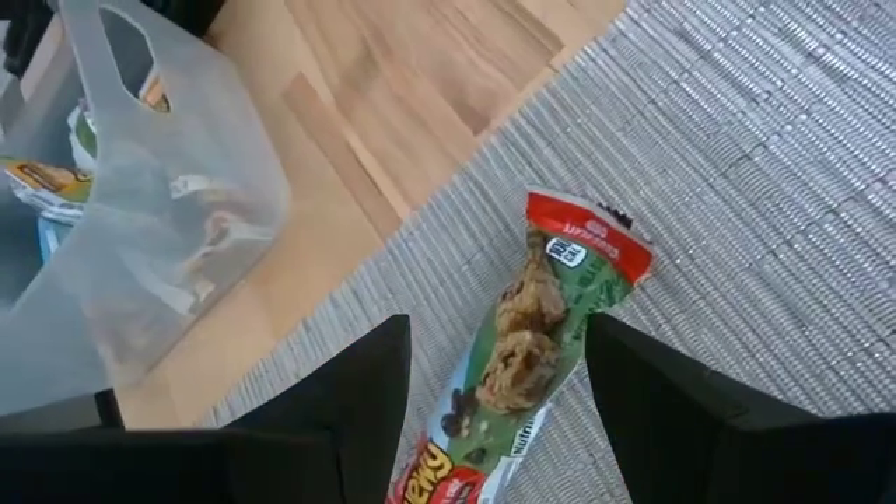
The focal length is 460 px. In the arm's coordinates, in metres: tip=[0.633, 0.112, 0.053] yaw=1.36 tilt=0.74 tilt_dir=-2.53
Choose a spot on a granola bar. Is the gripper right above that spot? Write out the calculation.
Granola bar: at (539, 329)
Spot straight below the gripper: (538, 327)
Error right in the image ≈ 0.000 m
Error up in the image ≈ -0.001 m
Image right, in the arm's axes = (cos(yaw), sin(yaw)) = (cos(1.36), sin(1.36)) = (0.209, 0.978)
Image up, in the arm's axes = (-sin(yaw), cos(yaw)) = (-0.978, 0.209)
Move = error right × image right + error up × image up = 0.000 × (0.209, 0.978) + (-0.001) × (-0.978, 0.209) = (0.001, 0.000) m
New position = tip + move = (0.633, 0.112) + (0.001, 0.000) = (0.634, 0.112) m
Length of the move = √(0.001² + 0.000²) = 0.001 m
Lined up (within 0.02 m)? 0.001 < 0.02, so yes
